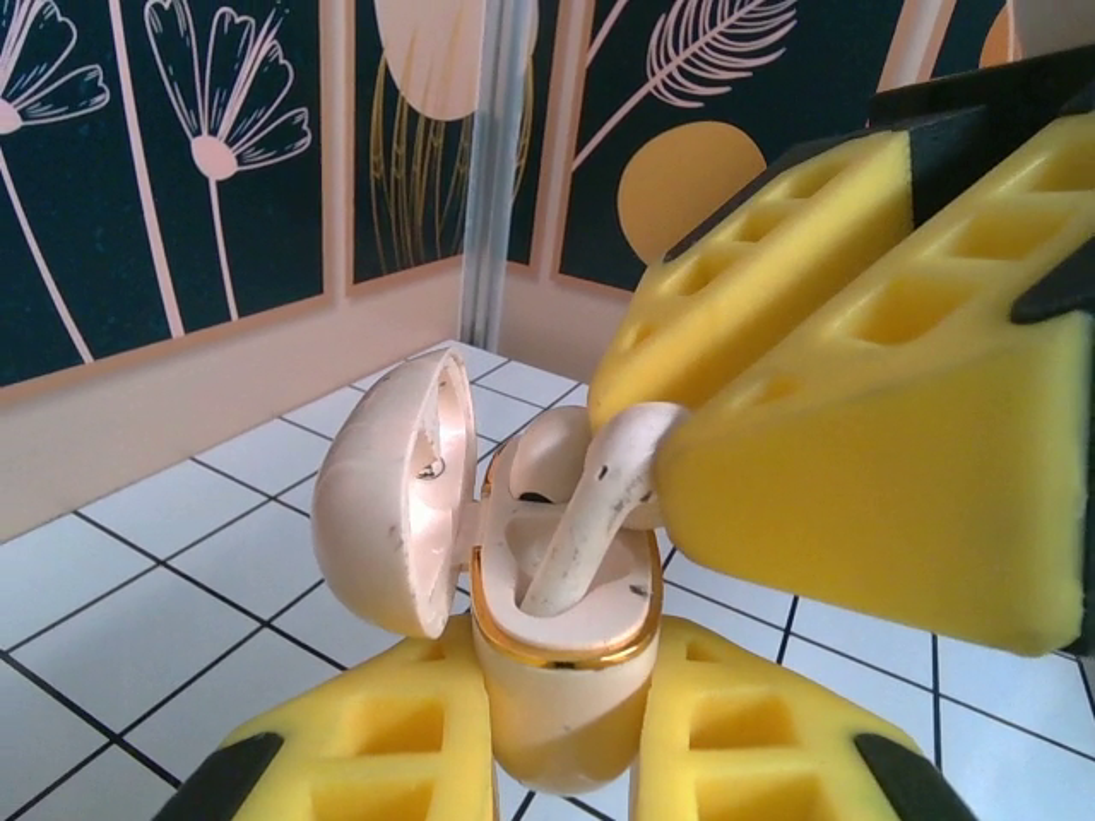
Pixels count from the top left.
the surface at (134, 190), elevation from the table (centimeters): 22.7
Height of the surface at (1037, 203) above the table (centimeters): 33.3
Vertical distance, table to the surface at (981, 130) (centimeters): 33.9
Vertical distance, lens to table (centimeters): 33.9
